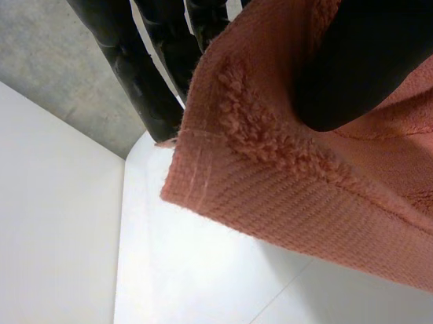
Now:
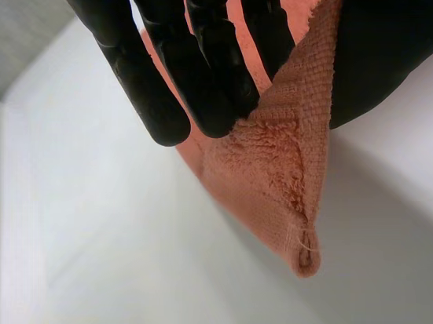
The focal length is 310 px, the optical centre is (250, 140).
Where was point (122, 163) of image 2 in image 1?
[255, 245]
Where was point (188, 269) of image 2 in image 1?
out of view
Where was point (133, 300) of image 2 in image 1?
out of view
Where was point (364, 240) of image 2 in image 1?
out of view
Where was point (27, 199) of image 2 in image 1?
[144, 270]
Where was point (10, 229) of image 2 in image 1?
[125, 304]
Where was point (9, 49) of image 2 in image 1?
[136, 111]
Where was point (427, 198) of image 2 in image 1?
out of view
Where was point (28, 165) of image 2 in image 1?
[146, 229]
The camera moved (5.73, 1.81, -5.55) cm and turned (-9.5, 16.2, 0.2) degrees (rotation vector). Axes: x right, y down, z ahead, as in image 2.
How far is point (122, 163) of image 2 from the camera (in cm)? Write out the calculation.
Match in image 1: (255, 245)
Lens distortion: small
With the camera's turn undone = (255, 245) rotated by (9.5, -16.2, -0.2) degrees = (167, 193)
Parallax in x = 167 - 122 = 45 px
Pixels from centre = 167 - 250 = -83 px
Depth = (focal length * move right - pixels from centre * move ahead) / parallax = (310 * 5.73 - (-83) * (-5.55)) / 45 = (1776.3 - 460.65) / 45 = 1315.65 / 45 = 29.2 cm
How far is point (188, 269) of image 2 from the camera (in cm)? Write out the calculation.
Match in image 1: out of view, so can't triangulate
Estimated depth ~ 20.1 cm
